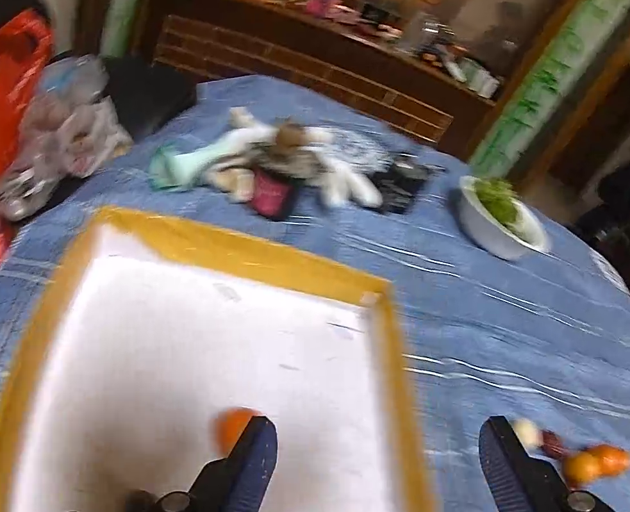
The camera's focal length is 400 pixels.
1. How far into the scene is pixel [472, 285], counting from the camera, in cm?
That's 42.0cm.
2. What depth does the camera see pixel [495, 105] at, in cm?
About 110.3cm.
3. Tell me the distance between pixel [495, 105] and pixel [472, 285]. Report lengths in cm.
~94.4cm
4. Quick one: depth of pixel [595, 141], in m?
About 3.915m from the camera.
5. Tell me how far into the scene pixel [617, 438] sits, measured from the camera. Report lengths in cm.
Maybe 31.8cm.
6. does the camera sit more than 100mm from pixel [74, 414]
Yes.
